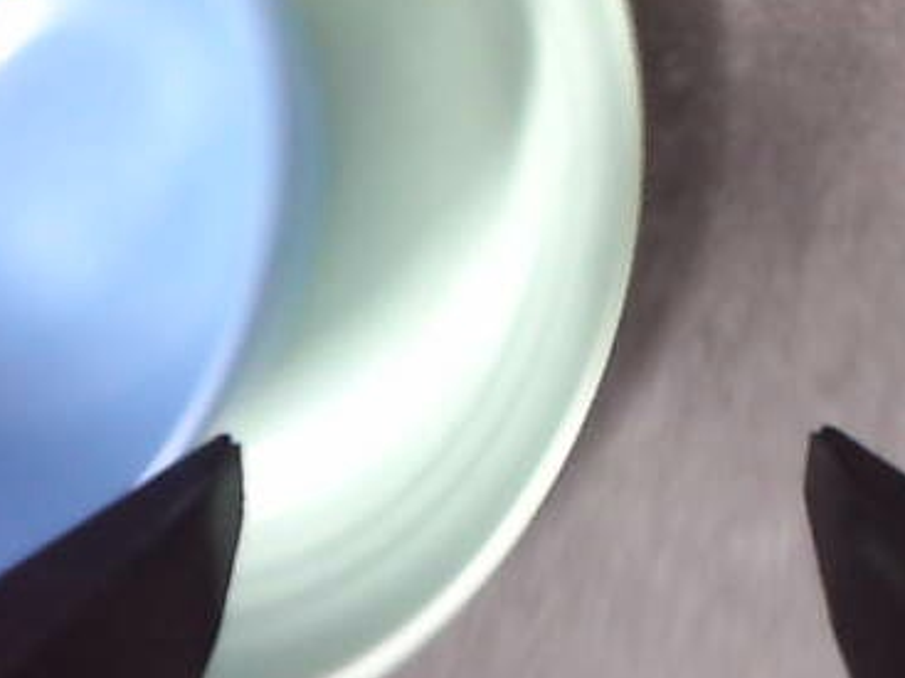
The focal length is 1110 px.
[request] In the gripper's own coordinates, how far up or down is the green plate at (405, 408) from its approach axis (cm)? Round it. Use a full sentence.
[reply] The up/down offset of the green plate at (405, 408) from the tool axis, in the gripper's own frame, is 4 centimeters down.
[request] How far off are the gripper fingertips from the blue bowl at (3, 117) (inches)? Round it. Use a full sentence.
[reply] The blue bowl at (3, 117) sits 6 inches from the gripper's fingertips.
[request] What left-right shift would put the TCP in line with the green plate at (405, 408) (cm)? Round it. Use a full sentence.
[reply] The left/right displacement of the green plate at (405, 408) relative to the tool tip is 2 centimeters left.
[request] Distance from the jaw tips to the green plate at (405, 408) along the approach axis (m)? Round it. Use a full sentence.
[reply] In the pointing direction, the distance still to close between the jaws and the green plate at (405, 408) is 0.07 meters.
